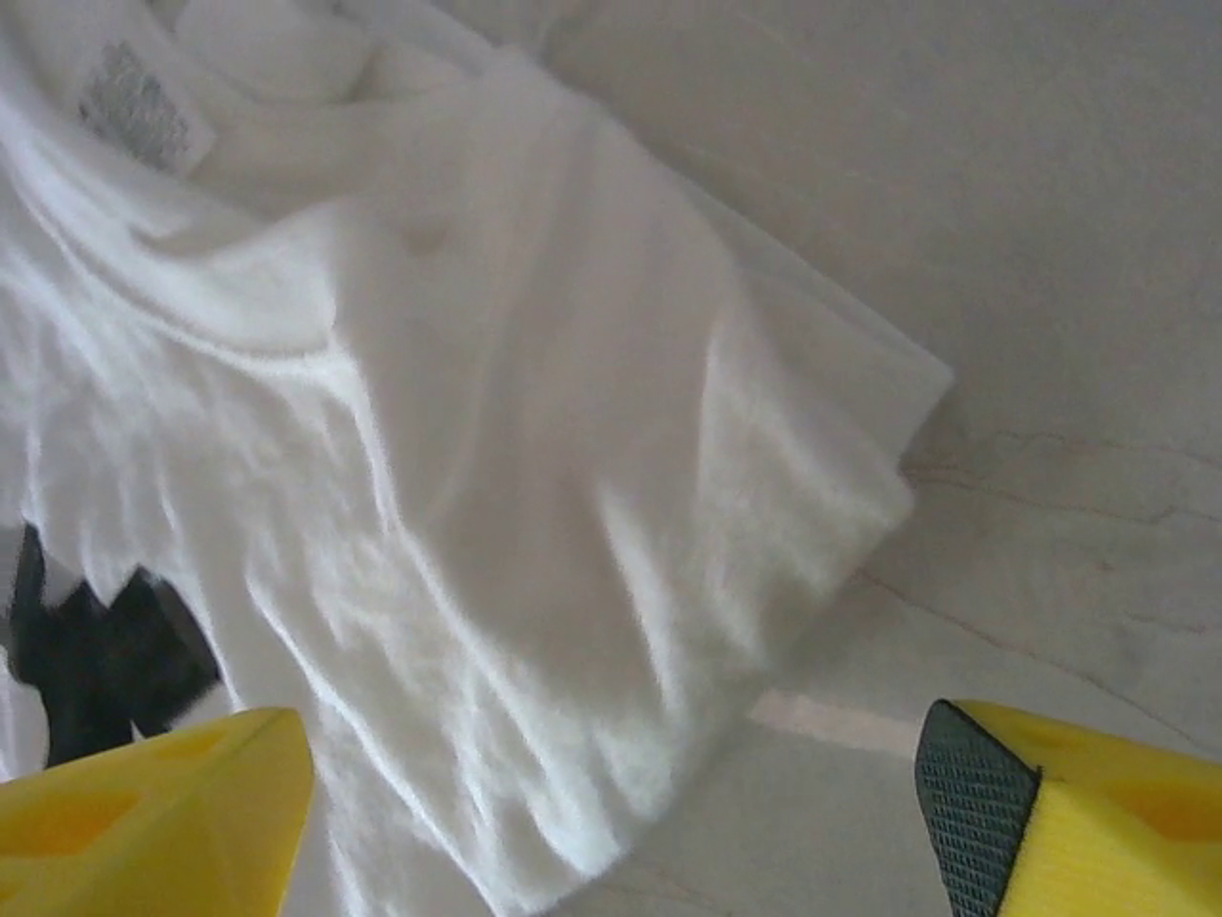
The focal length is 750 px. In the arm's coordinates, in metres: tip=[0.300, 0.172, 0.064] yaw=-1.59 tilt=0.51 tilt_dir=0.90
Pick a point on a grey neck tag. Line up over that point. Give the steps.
Grey neck tag: at (134, 106)
Spot straight below the gripper: (647, 704)
Gap right in the picture ≈ -0.111 m
Gap up in the picture ≈ 0.096 m
Picture right, in the arm's axes = (cos(yaw), sin(yaw)) = (cos(-1.59), sin(-1.59)) = (-0.019, -1.000)
Picture up, in the arm's axes = (-sin(yaw), cos(yaw)) = (1.000, -0.019)
Move = gap right × picture right + gap up × picture up = -0.111 × (-0.019, -1.000) + 0.096 × (1.000, -0.019) = (0.098, 0.109) m
New position = tip + move = (0.300, 0.172) + (0.098, 0.109) = (0.398, 0.281) m
Distance to move = √(0.098² + 0.109²) = 0.147 m
Lined up already (within 0.02 m)? 0.147 ≥ 0.02, so no
